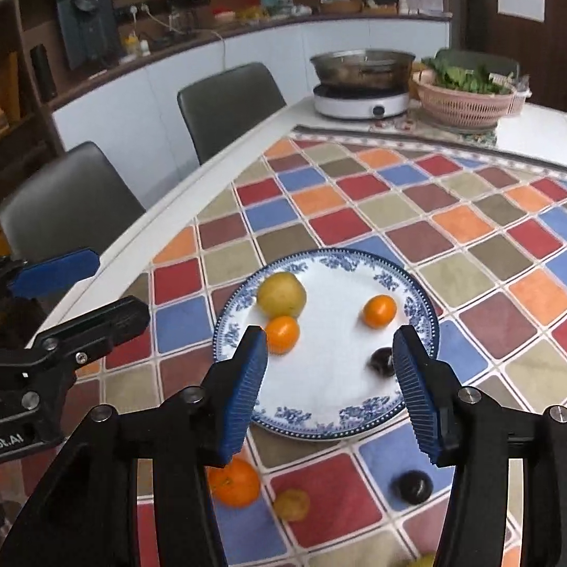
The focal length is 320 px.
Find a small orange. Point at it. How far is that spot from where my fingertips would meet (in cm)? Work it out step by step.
Where the fingertips would meet: pixel (332, 335), depth: about 12.9 cm
Small orange: pixel (378, 312), depth: about 29.5 cm
Forward = object depth - fingertip depth = 29.5 - 12.9 = 16.6 cm
Right of the fingertips: about 4.4 cm
Down from the fingertips: about 2.5 cm
Total distance = sqrt(forward^2 + right^2 + down^2) = sqrt(16.6^2 + 4.4^2 + 2.5^2) = 17.4 cm
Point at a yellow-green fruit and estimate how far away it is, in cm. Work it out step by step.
Location: (279, 296)
Edge pixels: (267, 278), (297, 317)
Span in the image = sqrt((297 - 267)^2 + (317 - 278)^2) = 49 px
Physical span: about 4.7 cm
Depth = focal length * physical span / span in the image = 320 * 4.7 / 49 = 30.7 cm
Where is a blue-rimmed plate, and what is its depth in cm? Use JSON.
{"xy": [320, 390], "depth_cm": 26.2}
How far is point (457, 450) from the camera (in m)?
0.064
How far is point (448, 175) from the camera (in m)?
0.514
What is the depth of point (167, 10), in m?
1.144
